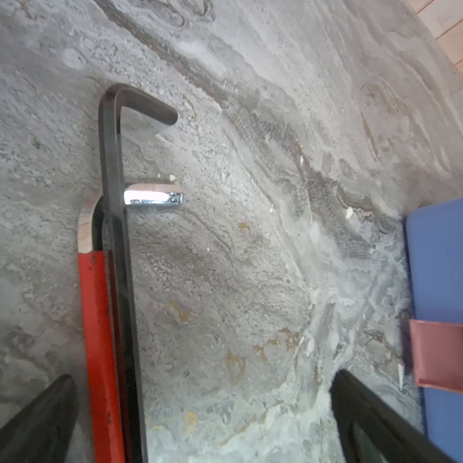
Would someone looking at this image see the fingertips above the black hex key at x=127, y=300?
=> no
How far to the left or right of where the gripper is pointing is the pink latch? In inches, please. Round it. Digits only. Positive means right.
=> 7
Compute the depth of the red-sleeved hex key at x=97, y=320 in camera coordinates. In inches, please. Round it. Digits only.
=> 4
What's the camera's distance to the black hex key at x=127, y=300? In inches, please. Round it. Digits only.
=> 4
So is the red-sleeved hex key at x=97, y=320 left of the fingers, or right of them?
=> left
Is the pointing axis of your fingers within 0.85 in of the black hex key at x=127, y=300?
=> no
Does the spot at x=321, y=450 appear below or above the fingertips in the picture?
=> below
